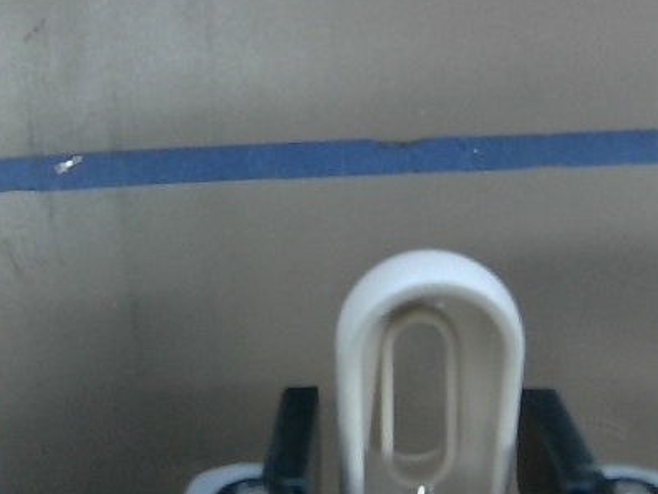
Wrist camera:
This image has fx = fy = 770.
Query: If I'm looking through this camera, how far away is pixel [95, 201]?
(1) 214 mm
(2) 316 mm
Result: 1
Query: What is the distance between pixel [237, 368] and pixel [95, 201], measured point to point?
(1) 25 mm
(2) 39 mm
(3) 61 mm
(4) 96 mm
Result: 3
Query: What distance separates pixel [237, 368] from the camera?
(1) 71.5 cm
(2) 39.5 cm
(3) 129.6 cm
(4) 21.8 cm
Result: 4
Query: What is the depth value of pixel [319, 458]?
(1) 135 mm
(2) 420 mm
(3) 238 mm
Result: 1
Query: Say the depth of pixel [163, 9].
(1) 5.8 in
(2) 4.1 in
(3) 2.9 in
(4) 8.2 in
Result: 4
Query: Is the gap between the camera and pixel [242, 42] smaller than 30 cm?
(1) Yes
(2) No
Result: 1
